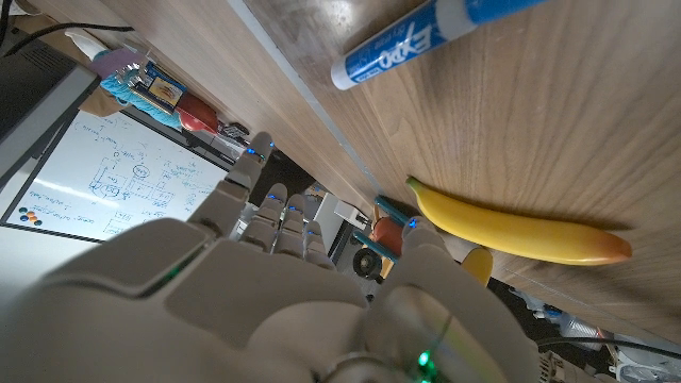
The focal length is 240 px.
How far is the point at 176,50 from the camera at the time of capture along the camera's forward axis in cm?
30.8

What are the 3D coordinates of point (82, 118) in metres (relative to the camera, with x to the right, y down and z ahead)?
(-1.419, -0.408, 1.321)

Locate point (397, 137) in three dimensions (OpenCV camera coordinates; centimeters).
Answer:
(5.8, -5.2, 22.2)

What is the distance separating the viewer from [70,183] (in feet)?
4.468

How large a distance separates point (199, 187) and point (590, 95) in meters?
2.136

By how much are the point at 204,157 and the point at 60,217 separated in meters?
0.846

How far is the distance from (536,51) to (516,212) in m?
0.184

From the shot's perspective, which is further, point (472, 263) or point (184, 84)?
point (184, 84)

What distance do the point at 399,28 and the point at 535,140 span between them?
0.347 feet

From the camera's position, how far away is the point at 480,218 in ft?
0.825

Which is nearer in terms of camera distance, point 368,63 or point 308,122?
point 368,63

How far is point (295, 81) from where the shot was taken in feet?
0.732

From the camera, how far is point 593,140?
12.2 cm

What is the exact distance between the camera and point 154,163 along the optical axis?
1.617 metres

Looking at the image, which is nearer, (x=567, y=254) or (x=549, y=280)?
(x=567, y=254)

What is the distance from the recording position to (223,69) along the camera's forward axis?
0.286 m

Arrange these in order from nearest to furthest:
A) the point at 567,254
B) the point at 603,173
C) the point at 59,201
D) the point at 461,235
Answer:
the point at 603,173 < the point at 567,254 < the point at 461,235 < the point at 59,201

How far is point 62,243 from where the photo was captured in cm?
157.2

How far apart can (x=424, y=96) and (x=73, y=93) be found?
41.3 centimetres

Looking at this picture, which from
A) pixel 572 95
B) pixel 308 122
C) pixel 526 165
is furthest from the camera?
pixel 308 122

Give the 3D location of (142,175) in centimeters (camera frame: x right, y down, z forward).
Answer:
(-130.3, -13.9, 158.5)

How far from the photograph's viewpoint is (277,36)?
0.577 ft

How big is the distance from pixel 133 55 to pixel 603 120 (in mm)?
528
